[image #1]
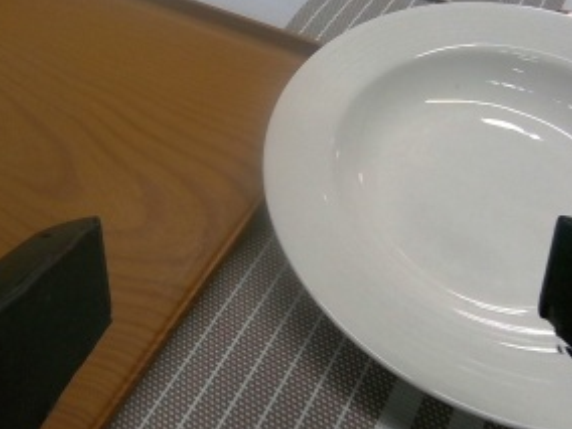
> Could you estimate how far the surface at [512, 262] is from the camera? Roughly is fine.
roughly 7 inches
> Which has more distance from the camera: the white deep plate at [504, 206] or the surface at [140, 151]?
the surface at [140, 151]
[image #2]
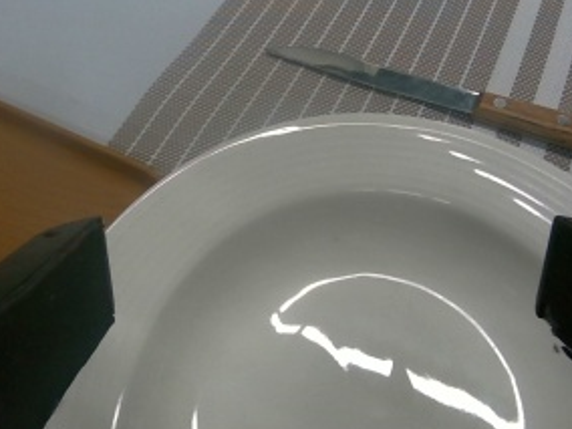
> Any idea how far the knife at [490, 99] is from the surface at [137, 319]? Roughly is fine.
roughly 7 inches
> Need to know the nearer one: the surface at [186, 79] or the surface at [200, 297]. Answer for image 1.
the surface at [200, 297]
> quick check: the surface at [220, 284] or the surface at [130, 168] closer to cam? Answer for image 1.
the surface at [220, 284]
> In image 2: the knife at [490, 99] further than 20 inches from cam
no
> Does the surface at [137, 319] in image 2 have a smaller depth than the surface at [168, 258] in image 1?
yes
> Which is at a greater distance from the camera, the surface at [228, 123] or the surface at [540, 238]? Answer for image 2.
the surface at [228, 123]
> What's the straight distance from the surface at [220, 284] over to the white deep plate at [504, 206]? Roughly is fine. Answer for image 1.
roughly 5 inches
